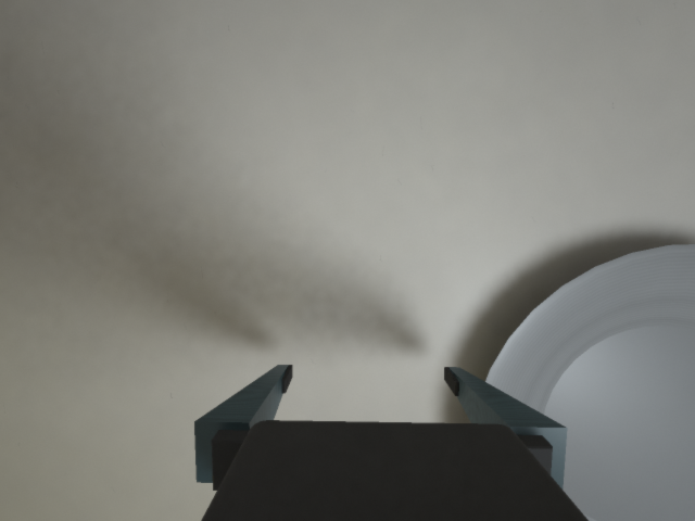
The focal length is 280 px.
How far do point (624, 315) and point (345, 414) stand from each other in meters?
0.18

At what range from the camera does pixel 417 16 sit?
0.16 metres

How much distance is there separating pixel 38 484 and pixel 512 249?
0.34 meters

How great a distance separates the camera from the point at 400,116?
0.16 meters

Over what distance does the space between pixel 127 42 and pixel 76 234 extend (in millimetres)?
119

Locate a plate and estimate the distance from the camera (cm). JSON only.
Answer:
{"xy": [617, 383], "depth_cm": 17.0}

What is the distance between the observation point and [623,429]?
6.79 inches

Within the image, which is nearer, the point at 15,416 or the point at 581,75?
the point at 581,75

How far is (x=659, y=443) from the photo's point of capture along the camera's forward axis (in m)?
0.17

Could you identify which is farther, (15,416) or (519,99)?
(15,416)

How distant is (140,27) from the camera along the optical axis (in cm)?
16.2

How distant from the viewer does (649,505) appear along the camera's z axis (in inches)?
6.93

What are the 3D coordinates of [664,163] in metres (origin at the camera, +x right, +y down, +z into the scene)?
(0.186, -0.057, 0.164)

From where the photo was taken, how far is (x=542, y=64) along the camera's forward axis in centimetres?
16.0

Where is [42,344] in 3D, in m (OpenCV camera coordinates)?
(-0.195, 0.054, 0.178)

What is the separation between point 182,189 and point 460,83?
17.7cm

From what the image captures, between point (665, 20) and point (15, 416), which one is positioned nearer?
point (665, 20)

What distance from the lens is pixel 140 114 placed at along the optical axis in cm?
16.6
